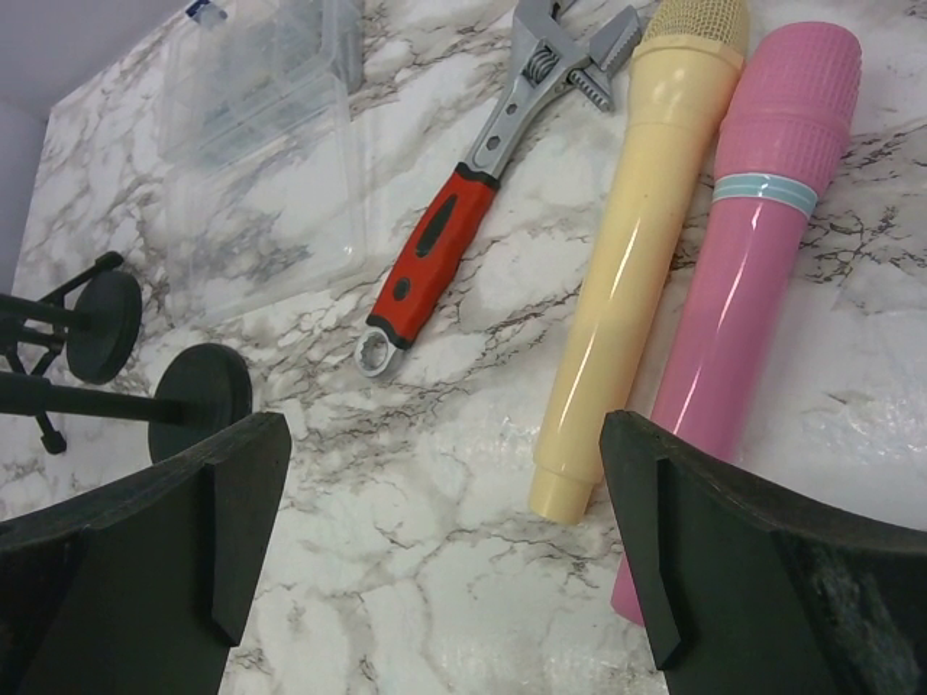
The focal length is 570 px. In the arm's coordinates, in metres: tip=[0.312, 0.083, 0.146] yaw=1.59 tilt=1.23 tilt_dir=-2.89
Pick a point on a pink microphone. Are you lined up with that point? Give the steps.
Pink microphone: at (784, 141)
Where the gripper would land if lowered straight down: (593, 459)
Gap right in the picture ≈ 0.088 m
Gap up in the picture ≈ 0.106 m
Picture right, in the arm's axes = (cos(yaw), sin(yaw)) = (cos(1.59), sin(1.59)) = (-0.019, 1.000)
Picture up, in the arm's axes = (-sin(yaw), cos(yaw)) = (-1.000, -0.019)
Move = gap right × picture right + gap up × picture up = 0.088 × (-0.019, 1.000) + 0.106 × (-1.000, -0.019) = (-0.108, 0.086) m
New position = tip + move = (0.312, 0.083) + (-0.108, 0.086) = (0.204, 0.169) m
Length of the move = √((-0.108)² + 0.086²) = 0.138 m
Lined up (within 0.02 m)? 0.138 ≥ 0.02, so no
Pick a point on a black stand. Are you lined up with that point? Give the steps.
Black stand: at (204, 390)
Where the gripper would land if lowered straight down: (593, 459)
Gap right in the picture ≈ -0.289 m
Gap up in the picture ≈ 0.068 m
Picture right, in the arm's axes = (cos(yaw), sin(yaw)) = (cos(1.59), sin(1.59)) = (-0.019, 1.000)
Picture up, in the arm's axes = (-sin(yaw), cos(yaw)) = (-1.000, -0.019)
Move = gap right × picture right + gap up × picture up = -0.289 × (-0.019, 1.000) + 0.068 × (-1.000, -0.019) = (-0.063, -0.290) m
New position = tip + move = (0.312, 0.083) + (-0.063, -0.290) = (0.249, -0.207) m
Length of the move = √((-0.063)² + (-0.290)²) = 0.297 m
Lined up (within 0.02 m)? 0.297 ≥ 0.02, so no
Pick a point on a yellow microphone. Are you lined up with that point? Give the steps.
Yellow microphone: at (687, 64)
Where the gripper would land if lowered straight down: (593, 459)
Gap right in the picture ≈ 0.060 m
Gap up in the picture ≈ 0.152 m
Picture right, in the arm's axes = (cos(yaw), sin(yaw)) = (cos(1.59), sin(1.59)) = (-0.019, 1.000)
Picture up, in the arm's axes = (-sin(yaw), cos(yaw)) = (-1.000, -0.019)
Move = gap right × picture right + gap up × picture up = 0.060 × (-0.019, 1.000) + 0.152 × (-1.000, -0.019) = (-0.153, 0.057) m
New position = tip + move = (0.312, 0.083) + (-0.153, 0.057) = (0.159, 0.140) m
Length of the move = √((-0.153)² + 0.057²) = 0.163 m
Lined up (within 0.02 m)? 0.163 ≥ 0.02, so no
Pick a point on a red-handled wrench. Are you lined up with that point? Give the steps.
Red-handled wrench: at (552, 64)
Where the gripper would land if lowered straight down: (593, 459)
Gap right in the picture ≈ -0.009 m
Gap up in the picture ≈ 0.210 m
Picture right, in the arm's axes = (cos(yaw), sin(yaw)) = (cos(1.59), sin(1.59)) = (-0.019, 1.000)
Picture up, in the arm's axes = (-sin(yaw), cos(yaw)) = (-1.000, -0.019)
Move = gap right × picture right + gap up × picture up = -0.009 × (-0.019, 1.000) + 0.210 × (-1.000, -0.019) = (-0.210, -0.013) m
New position = tip + move = (0.312, 0.083) + (-0.210, -0.013) = (0.102, 0.070) m
Length of the move = √((-0.210)² + (-0.013)²) = 0.210 m
Lined up (within 0.02 m)? 0.210 ≥ 0.02, so no
